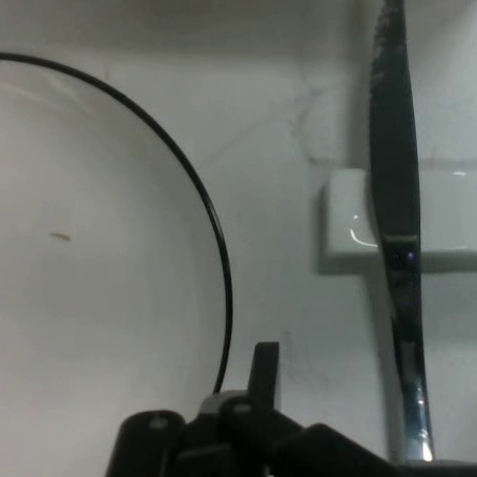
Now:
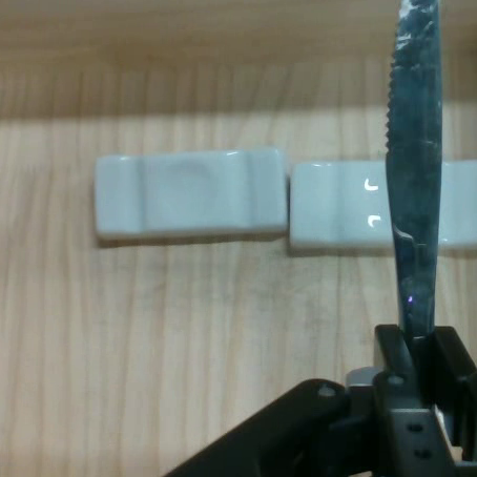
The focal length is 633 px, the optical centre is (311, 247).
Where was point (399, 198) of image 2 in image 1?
moved
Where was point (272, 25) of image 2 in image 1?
out of view
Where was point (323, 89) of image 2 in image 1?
out of view
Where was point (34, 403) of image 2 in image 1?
out of view
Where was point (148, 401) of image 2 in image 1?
out of view
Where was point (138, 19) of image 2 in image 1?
out of view
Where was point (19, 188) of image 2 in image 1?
out of view
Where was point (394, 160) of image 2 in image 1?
moved
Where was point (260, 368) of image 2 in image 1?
out of view
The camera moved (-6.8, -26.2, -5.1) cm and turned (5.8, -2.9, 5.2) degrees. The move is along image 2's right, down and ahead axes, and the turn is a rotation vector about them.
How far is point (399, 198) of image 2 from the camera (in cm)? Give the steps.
Match in image 1: it moved, so can't triangulate
Estimated depth ≈ 17.1 cm
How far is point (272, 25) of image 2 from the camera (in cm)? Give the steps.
Match in image 1: out of view, so can't triangulate
Estimated depth ≈ 34.6 cm
